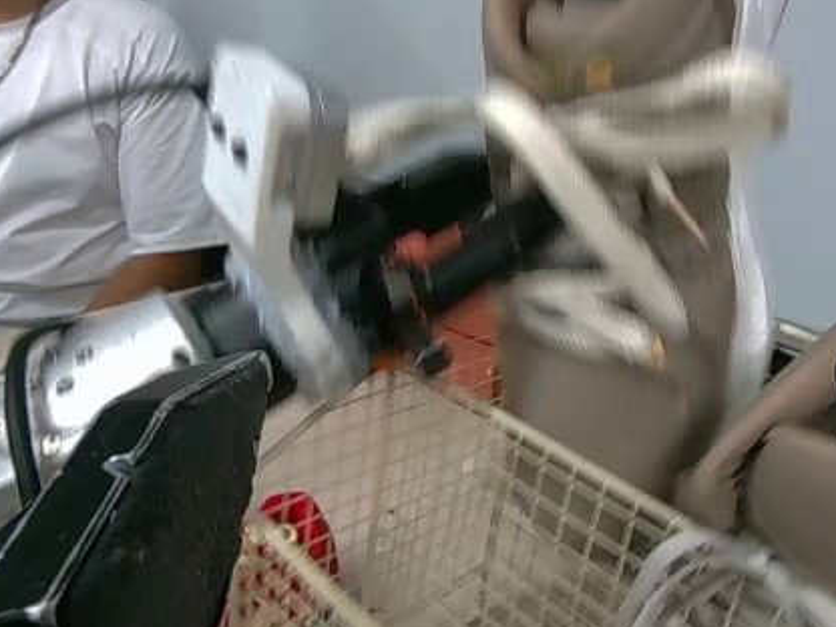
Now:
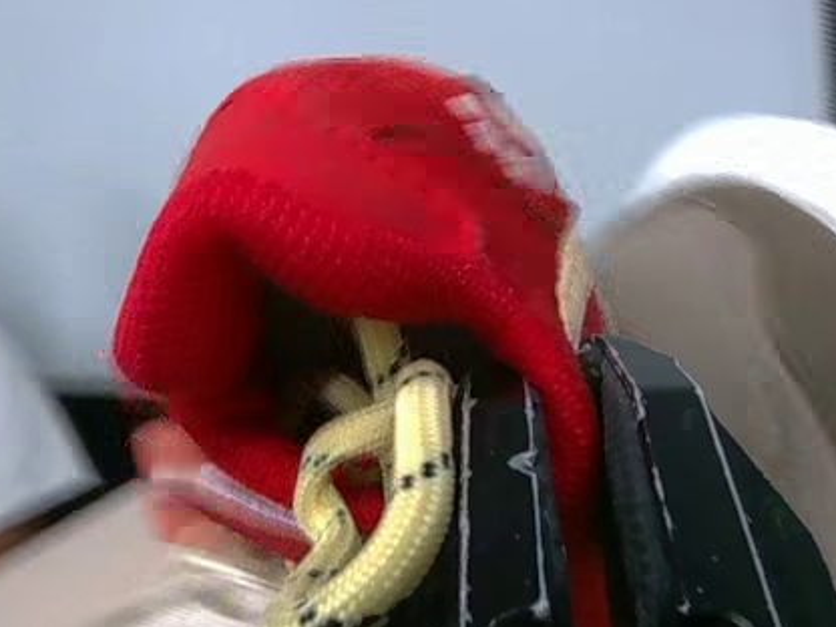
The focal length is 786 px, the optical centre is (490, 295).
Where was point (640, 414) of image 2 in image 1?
on the gripper
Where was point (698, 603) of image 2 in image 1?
on the gripper
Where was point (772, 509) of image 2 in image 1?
on the gripper
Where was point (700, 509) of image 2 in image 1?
on the gripper
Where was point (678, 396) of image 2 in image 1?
on the gripper
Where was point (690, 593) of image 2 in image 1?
on the gripper
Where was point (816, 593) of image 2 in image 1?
on the gripper
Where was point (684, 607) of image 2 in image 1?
on the gripper
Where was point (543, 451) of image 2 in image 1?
on the gripper
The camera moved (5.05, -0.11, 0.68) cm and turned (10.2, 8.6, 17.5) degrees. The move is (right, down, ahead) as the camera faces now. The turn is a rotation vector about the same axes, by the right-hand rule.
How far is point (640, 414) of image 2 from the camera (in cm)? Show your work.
In image 1: it moves with the camera, so can't triangulate
Depth by eye ≈ 7.3 cm
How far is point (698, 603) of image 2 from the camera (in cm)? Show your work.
In image 1: it moves with the camera, so can't triangulate
Depth by eye ≈ 5.8 cm
